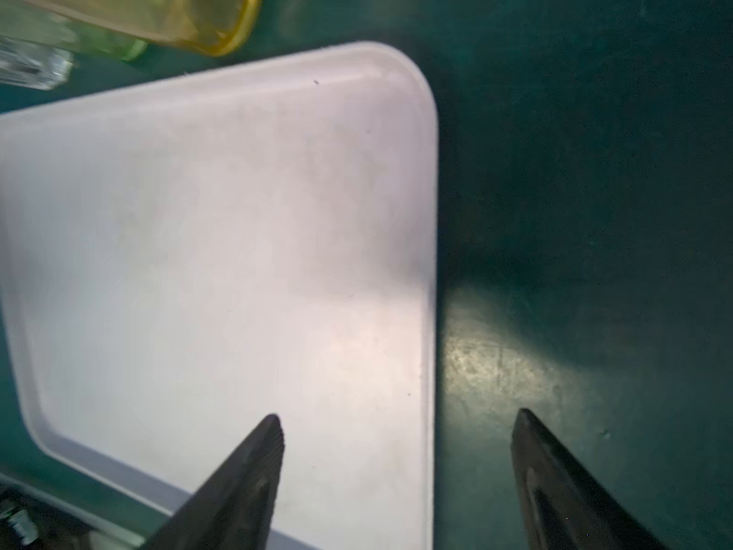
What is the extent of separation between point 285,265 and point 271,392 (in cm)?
7.7

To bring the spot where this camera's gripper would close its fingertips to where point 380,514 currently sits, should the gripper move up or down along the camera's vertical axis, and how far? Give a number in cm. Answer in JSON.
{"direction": "down", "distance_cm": 8.3}

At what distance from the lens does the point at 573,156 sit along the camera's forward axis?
0.110 meters

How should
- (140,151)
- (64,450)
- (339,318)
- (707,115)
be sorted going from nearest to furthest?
(707,115)
(339,318)
(140,151)
(64,450)

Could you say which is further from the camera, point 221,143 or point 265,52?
point 221,143

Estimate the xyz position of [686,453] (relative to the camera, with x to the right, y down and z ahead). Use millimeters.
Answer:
(125, 65, 116)

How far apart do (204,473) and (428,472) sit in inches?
6.82

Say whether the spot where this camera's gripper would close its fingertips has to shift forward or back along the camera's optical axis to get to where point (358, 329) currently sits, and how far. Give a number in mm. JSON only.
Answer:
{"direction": "forward", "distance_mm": 67}

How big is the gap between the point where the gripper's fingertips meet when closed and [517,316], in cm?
7.4

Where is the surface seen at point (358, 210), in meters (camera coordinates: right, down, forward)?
(-0.003, -0.030, 0.150)

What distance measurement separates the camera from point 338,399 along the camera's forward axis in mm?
179

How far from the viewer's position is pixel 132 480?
0.275 m

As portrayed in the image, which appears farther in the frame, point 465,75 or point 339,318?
point 339,318

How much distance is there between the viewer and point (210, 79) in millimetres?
166

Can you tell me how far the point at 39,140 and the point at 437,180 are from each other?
0.305 m

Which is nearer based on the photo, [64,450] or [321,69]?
[321,69]

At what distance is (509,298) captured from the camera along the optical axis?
5.16 inches

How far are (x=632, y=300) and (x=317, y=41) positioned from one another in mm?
173

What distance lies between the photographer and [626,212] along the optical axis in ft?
0.351

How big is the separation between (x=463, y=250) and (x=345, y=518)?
167 millimetres

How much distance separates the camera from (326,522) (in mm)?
203

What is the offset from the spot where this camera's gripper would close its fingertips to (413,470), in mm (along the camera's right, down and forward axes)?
(19, 52, 71)

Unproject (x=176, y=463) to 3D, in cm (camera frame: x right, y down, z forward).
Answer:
(-14.1, 13.2, 25.5)

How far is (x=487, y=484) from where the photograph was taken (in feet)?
0.505

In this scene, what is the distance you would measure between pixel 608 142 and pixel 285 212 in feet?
0.486

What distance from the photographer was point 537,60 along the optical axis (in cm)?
10.9

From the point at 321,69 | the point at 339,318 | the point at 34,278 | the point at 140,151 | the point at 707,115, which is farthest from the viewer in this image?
the point at 34,278
